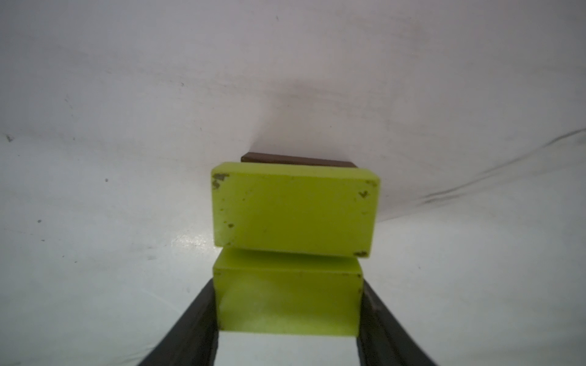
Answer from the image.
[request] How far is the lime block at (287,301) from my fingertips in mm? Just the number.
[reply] 12
